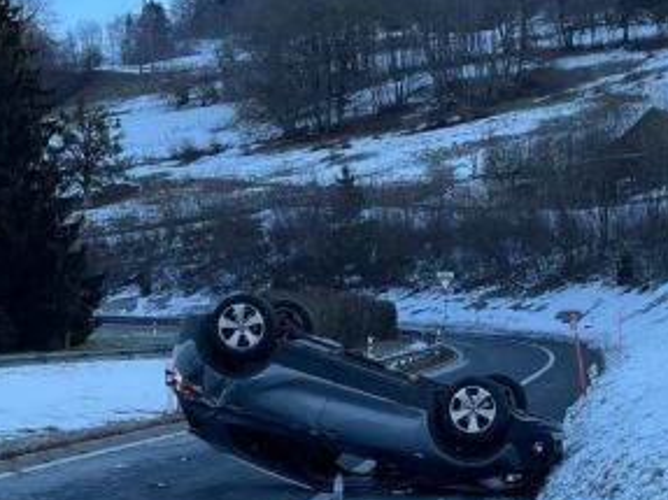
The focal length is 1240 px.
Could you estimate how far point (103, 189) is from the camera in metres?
71.9

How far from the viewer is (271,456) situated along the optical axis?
11133 millimetres

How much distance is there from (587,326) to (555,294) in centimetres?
1251

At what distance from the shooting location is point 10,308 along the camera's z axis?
40872 mm

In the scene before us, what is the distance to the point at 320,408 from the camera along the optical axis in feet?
36.1

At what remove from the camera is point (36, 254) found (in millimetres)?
41088

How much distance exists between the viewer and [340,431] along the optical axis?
11.0 metres

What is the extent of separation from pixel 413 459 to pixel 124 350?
30.7 m

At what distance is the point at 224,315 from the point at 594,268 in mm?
65550

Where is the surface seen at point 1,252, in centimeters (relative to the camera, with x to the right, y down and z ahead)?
(-993, 18, 4070)

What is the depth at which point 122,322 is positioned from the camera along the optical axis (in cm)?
6540

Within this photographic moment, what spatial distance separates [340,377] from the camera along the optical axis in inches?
440

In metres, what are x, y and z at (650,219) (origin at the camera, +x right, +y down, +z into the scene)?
(18.53, -1.88, 71.35)

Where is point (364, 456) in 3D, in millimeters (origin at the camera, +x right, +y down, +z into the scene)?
(271, 1831, 10984)

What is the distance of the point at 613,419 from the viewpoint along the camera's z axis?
13.1m
